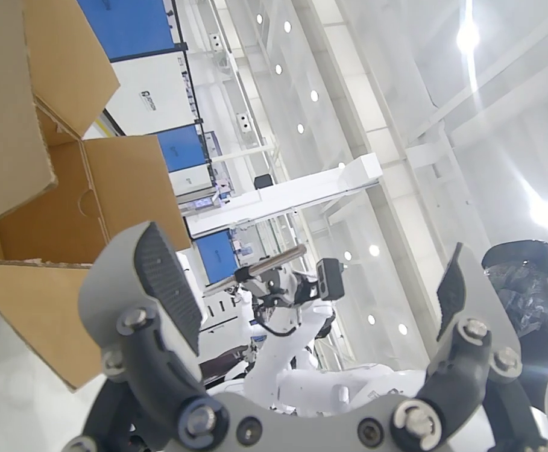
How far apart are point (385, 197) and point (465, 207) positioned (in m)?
1.352

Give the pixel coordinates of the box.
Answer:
(6, 90)

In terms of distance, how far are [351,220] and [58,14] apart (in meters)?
6.386

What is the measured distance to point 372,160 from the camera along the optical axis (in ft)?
16.605

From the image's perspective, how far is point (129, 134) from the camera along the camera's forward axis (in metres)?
3.908

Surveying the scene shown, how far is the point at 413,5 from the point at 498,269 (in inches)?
206.12

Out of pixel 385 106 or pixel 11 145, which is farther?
pixel 385 106

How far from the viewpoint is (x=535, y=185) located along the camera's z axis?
327.9 centimetres

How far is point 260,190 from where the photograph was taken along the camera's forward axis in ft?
20.714

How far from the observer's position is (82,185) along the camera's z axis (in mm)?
494

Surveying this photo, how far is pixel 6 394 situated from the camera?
0.399m

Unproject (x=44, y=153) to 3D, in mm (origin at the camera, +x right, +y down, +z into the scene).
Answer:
(-121, -38, 161)

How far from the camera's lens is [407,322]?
5530 millimetres

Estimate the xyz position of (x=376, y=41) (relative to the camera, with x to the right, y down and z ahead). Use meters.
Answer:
(1.787, -3.275, 4.855)

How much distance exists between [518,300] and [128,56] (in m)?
3.409

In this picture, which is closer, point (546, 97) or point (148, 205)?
point (148, 205)

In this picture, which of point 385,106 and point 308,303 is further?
point 385,106

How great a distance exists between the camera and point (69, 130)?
0.475 metres
